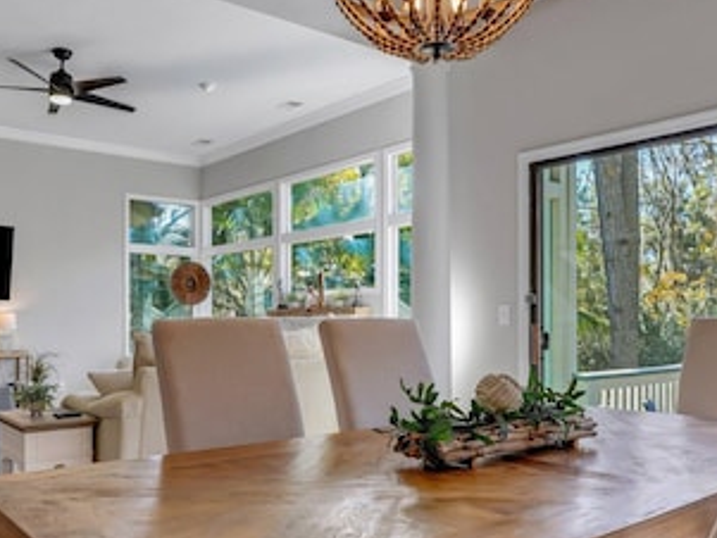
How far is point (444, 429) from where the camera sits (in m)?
1.47

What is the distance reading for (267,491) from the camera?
4.28ft

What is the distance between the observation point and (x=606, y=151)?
369 cm

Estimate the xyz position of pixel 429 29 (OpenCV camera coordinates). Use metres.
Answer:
(0.19, -0.64, 1.93)

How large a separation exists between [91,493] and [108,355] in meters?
6.84

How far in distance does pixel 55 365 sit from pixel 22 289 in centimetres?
88

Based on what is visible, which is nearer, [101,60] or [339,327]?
[339,327]

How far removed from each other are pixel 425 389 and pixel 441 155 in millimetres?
2953

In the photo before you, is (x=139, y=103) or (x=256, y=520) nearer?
(x=256, y=520)

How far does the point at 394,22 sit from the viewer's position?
1.98 m

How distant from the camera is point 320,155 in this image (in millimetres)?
6786

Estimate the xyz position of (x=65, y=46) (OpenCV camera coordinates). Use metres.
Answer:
(-2.10, -1.58, 4.98)

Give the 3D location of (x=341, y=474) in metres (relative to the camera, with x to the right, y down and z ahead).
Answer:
(-0.04, 0.44, 1.45)

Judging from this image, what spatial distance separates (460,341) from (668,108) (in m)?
1.70

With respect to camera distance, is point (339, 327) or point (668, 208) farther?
point (668, 208)

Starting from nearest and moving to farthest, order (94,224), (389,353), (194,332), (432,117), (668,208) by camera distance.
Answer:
1. (194,332)
2. (389,353)
3. (668,208)
4. (432,117)
5. (94,224)

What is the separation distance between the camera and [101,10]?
444 cm

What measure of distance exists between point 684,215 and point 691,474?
7.43ft

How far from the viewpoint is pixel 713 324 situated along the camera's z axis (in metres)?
2.51

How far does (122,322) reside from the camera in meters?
7.81

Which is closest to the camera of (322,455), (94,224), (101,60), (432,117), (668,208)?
(322,455)

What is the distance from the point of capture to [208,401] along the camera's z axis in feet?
6.52

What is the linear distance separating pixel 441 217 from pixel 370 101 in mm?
2252
